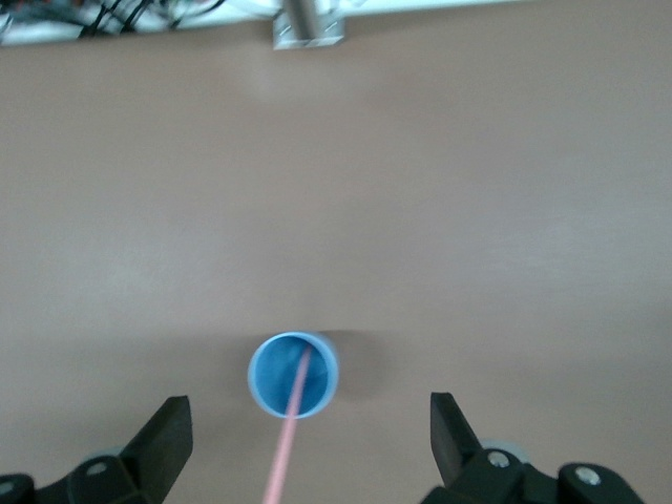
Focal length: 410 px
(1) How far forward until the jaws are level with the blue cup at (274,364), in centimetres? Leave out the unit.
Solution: 27.1
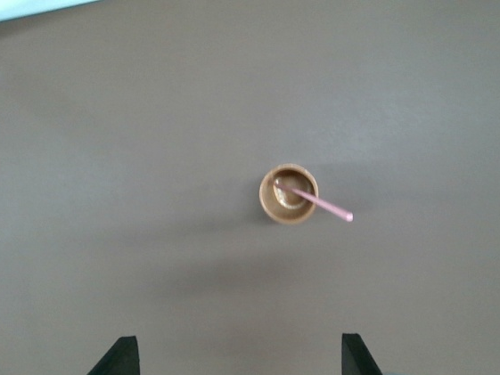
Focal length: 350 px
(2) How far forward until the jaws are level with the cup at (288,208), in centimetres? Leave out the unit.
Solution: 41.2
